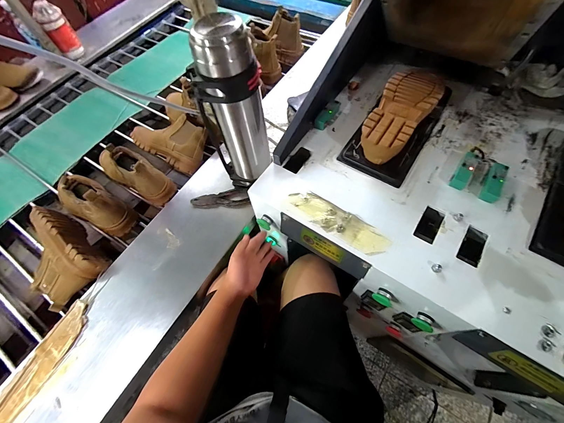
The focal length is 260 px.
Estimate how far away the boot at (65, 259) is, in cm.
66.3
